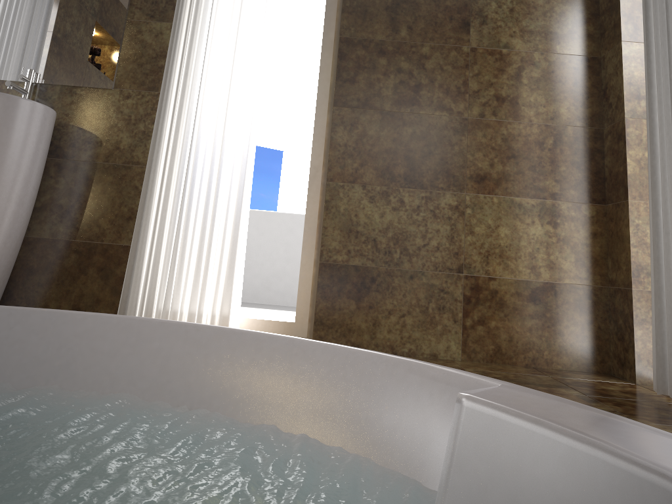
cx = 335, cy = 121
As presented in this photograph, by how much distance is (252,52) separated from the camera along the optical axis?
273cm

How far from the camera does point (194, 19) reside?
8.98 feet

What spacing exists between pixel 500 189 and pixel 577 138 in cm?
45

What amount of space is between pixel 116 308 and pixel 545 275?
1870 mm

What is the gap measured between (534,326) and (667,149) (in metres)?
0.95

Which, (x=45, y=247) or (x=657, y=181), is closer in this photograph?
(x=657, y=181)

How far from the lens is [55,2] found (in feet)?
9.17

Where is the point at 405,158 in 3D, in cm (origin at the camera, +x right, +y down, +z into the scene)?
(32, 17, 262)

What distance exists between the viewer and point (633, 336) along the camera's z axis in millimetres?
2243

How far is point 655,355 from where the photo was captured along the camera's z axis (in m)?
1.97

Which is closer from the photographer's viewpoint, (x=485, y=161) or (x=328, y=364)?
(x=328, y=364)

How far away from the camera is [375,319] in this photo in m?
2.44

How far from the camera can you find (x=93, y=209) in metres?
2.56

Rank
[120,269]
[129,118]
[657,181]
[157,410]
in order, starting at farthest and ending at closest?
[129,118], [120,269], [657,181], [157,410]

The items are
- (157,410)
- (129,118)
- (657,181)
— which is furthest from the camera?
(129,118)

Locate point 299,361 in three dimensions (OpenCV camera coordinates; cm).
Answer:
(-7, 43, 102)

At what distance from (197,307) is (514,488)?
202 cm

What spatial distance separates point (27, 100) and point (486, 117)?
2.00 metres

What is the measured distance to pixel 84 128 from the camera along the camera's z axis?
8.68 ft

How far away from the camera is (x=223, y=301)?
2399 millimetres

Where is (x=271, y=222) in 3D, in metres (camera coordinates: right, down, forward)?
(-0.58, 0.90, 5.09)

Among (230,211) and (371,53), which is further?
(371,53)

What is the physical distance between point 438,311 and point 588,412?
6.12 ft
